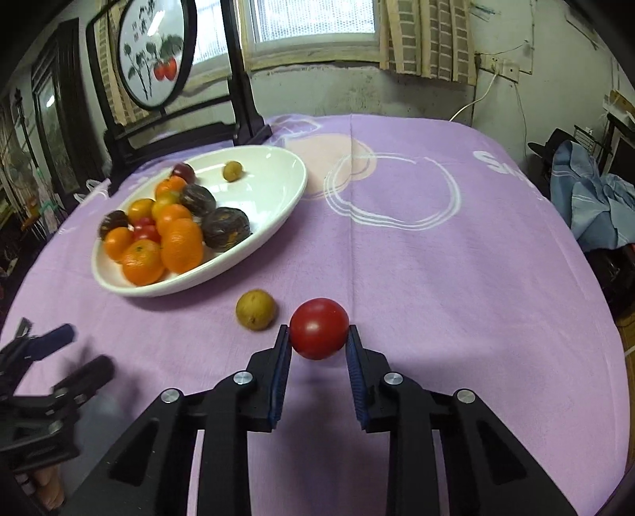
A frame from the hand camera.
Prompt: The red tomato at pixel (318, 326) — how wide is it in reality (cm)? Roughly is fine.
Response: 3 centimetres

Prompt: Does the small speckled yellow fruit at pixel (256, 309) have a width larger than 1 centimetre? True or false?
Response: True

Prompt: Is it the small speckled yellow fruit at pixel (256, 309) or the small greenish-brown fruit at pixel (232, 171) that's farther from the camera?
Response: The small greenish-brown fruit

Prompt: hey which is further back, the red tomato at pixel (318, 326) or the white oval plate
Response: The white oval plate

